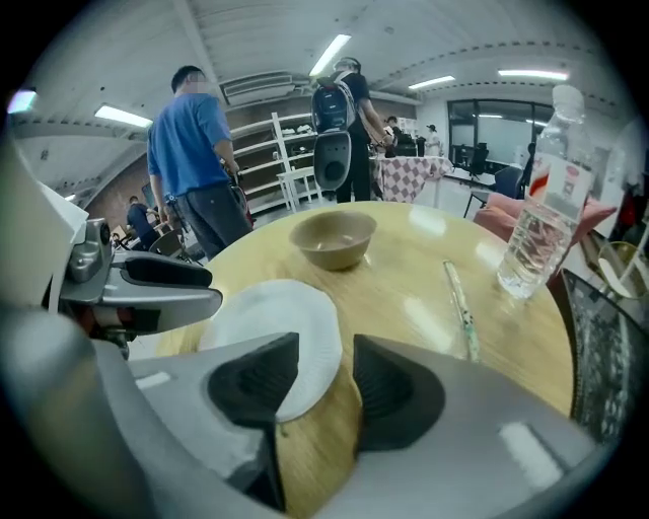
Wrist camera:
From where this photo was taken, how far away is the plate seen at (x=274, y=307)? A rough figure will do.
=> Depth: 0.2m.
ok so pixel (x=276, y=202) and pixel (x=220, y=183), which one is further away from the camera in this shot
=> Pixel (x=276, y=202) is the farther one.
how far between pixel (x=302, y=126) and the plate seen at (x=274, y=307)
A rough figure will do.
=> Close to 3.7m.
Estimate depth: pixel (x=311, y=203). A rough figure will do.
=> I'd estimate 3.1m.
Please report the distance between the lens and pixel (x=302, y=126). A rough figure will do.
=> Pixel (x=302, y=126) sits about 2.5m away.
